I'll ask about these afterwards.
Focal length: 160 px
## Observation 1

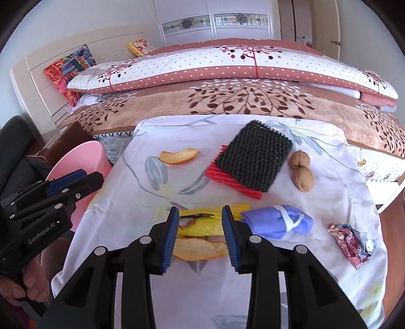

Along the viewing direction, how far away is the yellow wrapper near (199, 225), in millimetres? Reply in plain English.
Roughly 165 millimeters.
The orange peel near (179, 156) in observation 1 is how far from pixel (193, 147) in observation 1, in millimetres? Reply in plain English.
That's roughly 40 millimeters.
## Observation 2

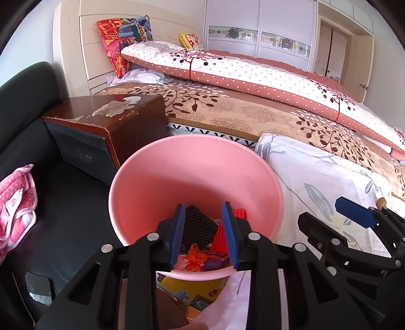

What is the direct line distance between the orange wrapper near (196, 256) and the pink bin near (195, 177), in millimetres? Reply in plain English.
Best guess: 154 millimeters.
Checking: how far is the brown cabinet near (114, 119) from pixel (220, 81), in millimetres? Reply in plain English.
Best guess: 421 millimeters.
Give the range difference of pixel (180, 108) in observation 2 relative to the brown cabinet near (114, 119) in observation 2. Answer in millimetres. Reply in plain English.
Pixel (180, 108) in observation 2 sits 183 millimeters further back.
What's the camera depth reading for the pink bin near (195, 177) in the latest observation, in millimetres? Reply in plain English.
310 millimeters from the camera.
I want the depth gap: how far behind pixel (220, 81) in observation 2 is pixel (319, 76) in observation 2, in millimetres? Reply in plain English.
541 millimeters more distance.
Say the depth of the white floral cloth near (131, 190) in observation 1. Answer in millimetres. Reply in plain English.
Somewhere near 239 millimeters.
